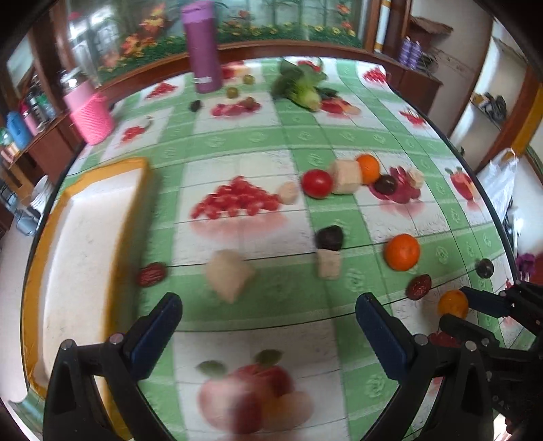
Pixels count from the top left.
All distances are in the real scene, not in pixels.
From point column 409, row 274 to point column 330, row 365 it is 11.6cm.
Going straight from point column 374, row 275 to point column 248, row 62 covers 52.1cm.
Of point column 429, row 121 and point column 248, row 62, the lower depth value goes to point column 429, row 121.
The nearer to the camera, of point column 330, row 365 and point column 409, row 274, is point column 330, row 365.
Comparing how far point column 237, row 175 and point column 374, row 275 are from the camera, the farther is point column 237, row 175.
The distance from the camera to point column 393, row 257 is 16.1cm.
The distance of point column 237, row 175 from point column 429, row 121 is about 45.2cm.
